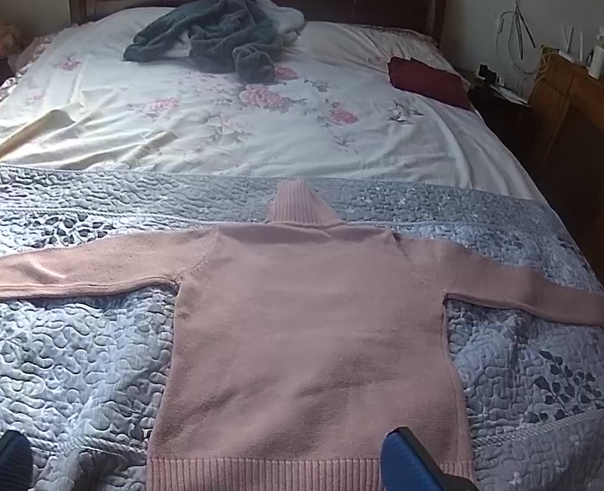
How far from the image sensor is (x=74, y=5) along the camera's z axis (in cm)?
167.0

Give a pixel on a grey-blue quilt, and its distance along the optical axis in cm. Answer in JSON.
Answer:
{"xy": [8, 336], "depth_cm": 52.0}

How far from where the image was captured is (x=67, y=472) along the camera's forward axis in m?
0.397

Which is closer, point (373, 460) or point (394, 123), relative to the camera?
point (373, 460)

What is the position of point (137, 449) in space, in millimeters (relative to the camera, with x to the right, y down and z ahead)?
(-194, 247, 458)

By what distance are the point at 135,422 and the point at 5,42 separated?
79.82 inches

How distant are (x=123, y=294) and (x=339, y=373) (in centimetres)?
35.7

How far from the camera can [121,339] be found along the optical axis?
0.565 metres

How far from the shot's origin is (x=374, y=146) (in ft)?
3.780

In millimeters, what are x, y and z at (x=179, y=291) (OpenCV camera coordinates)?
(-190, 71, 657)

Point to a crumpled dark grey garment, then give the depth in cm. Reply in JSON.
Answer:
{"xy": [213, 38], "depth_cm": 142.6}

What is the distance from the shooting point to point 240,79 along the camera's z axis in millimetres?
1359

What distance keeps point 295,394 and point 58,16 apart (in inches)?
87.04

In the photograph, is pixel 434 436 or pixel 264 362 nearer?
pixel 434 436

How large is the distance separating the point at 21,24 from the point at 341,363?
2.338 meters

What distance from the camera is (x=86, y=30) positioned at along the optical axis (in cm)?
152.8

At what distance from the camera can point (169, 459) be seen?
457mm

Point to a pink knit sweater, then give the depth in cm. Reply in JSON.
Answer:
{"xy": [313, 336], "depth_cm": 63.8}

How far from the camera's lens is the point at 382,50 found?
5.546 ft

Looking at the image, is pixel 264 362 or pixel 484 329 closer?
pixel 264 362
